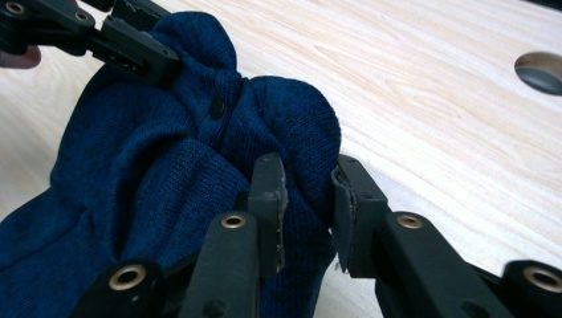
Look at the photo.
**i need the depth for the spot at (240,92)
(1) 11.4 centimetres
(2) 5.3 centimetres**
(1) 11.4 centimetres

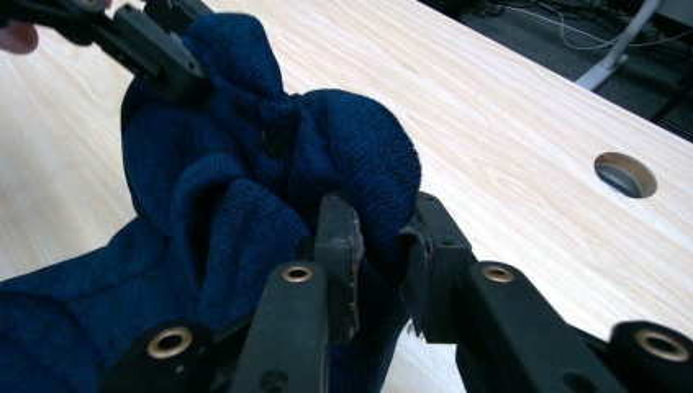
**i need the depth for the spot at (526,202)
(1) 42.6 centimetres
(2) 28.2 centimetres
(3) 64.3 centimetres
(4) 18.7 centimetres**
(2) 28.2 centimetres

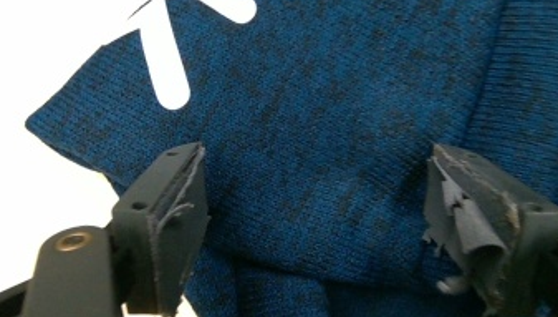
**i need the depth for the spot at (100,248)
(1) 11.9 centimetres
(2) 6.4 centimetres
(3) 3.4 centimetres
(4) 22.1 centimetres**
(2) 6.4 centimetres

